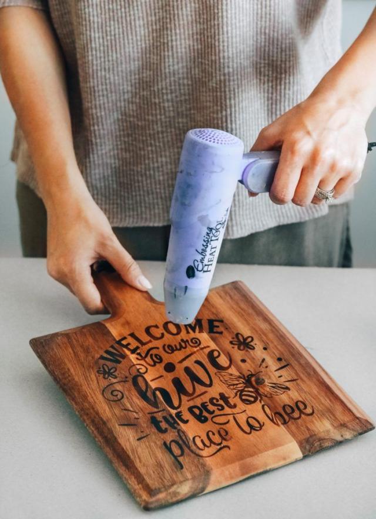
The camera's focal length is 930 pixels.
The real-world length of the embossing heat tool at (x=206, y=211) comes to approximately 190 mm.
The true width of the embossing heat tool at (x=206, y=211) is 55 mm.
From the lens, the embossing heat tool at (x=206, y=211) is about 906 mm away.
